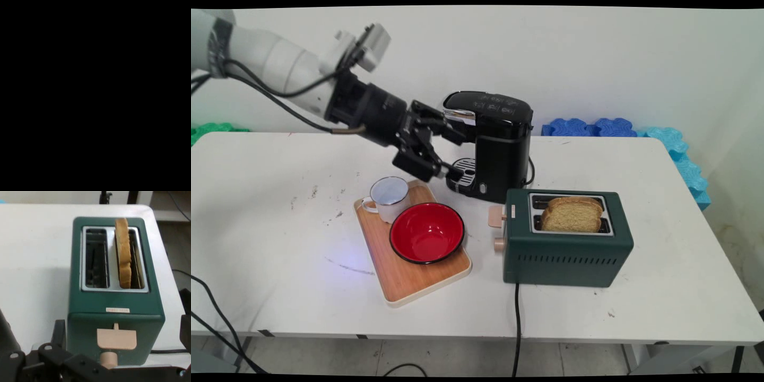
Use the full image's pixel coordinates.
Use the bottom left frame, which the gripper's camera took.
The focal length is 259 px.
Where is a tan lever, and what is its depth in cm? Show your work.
Location: (117, 338)
Edge pixels: (97, 335), (136, 337)
Span in pixels = √((136 − 97)² + (337 − 335)²) = 39 px
Physical span ≈ 4.9 cm
Distance = focal length × physical span / span in pixels = 259 × 4.9 / 39 = 32.5 cm
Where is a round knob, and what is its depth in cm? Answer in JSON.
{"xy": [108, 358], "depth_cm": 39.2}
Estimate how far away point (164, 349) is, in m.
0.474
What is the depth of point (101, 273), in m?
0.460
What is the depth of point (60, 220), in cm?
70.8
